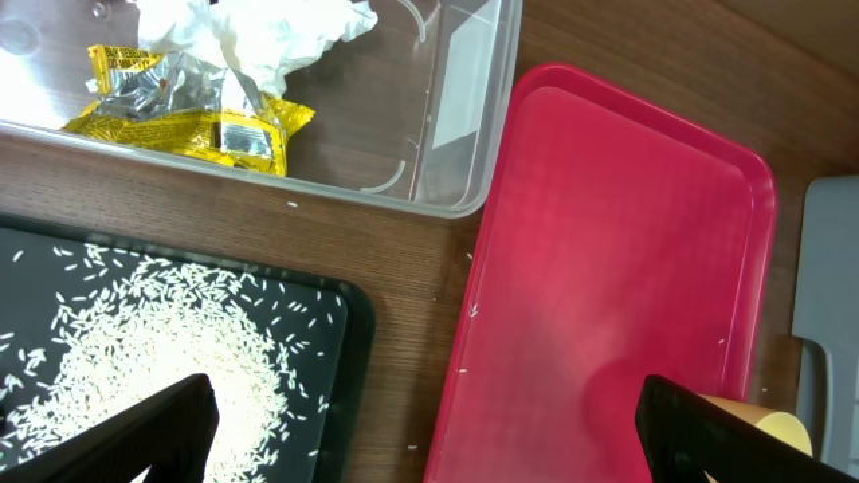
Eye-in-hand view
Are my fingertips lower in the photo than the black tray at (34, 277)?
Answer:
Yes.
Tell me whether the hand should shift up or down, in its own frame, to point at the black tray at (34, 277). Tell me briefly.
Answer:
Go down.
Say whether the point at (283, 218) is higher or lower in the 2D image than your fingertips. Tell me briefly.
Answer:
In the 2D image, the point at (283, 218) appears higher than the fingertips.
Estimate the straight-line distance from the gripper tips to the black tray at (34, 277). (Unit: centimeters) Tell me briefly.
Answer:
The black tray lies roughly 25.7cm from the fingertips.
